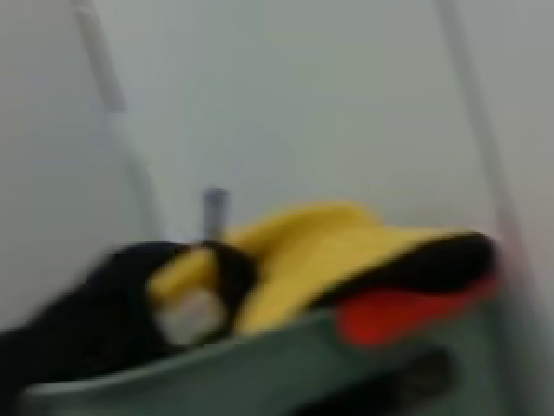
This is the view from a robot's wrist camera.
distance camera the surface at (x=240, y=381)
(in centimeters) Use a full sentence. The surface at (x=240, y=381) has a depth from the camera of 50.1 centimeters.
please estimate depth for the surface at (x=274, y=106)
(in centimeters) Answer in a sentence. The camera's distance to the surface at (x=274, y=106) comes out to 77.0 centimeters.
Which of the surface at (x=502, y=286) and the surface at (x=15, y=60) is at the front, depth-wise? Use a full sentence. Comparing the surface at (x=502, y=286) with the surface at (x=15, y=60), the nearer to the camera is the surface at (x=502, y=286).
